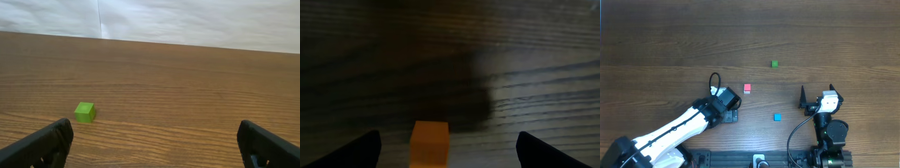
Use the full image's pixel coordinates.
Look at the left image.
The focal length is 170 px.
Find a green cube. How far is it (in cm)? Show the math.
Pixel: (85, 112)
Endpoints: (74, 112), (95, 112)
Size in pixels = 95 - 74 = 21 px
Physical size ≈ 3.7 cm
Distance from the camera = focal length × physical size / size in pixels = 170 × 3.7 / 21 = 30.0 cm
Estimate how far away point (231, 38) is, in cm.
60.7
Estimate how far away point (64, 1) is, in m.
0.575
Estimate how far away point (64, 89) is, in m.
0.387
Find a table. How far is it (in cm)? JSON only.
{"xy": [196, 85], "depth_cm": 42.4}
